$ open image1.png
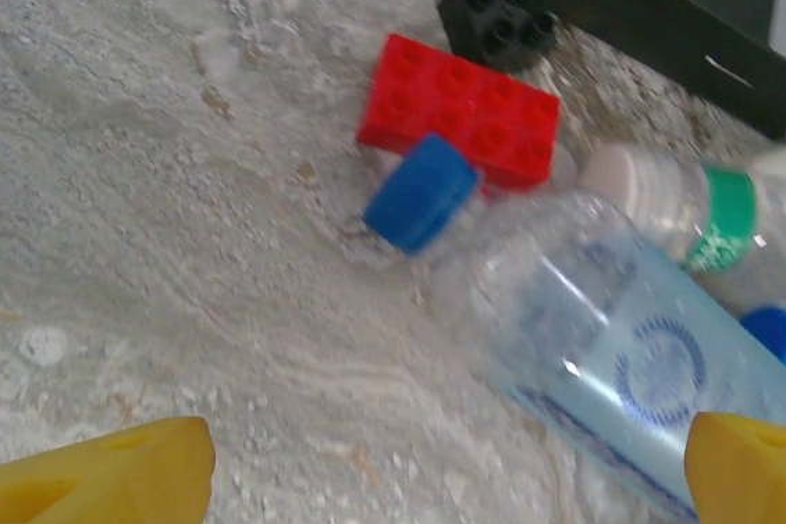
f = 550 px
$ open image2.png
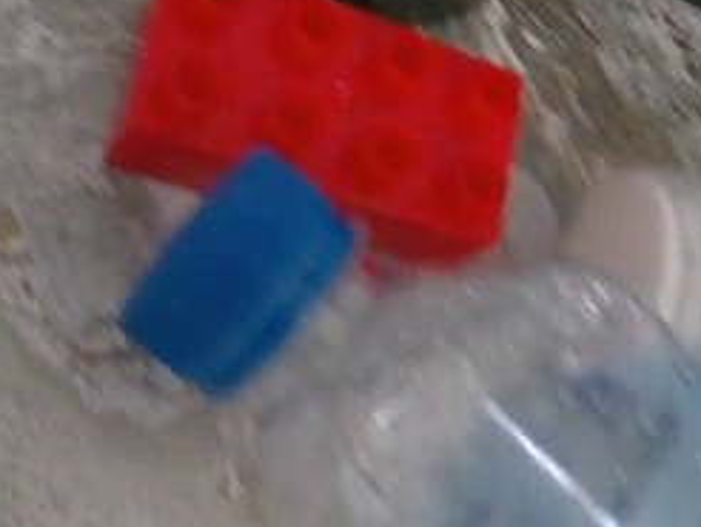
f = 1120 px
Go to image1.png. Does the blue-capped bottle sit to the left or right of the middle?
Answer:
right
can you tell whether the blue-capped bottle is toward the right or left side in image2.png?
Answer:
right
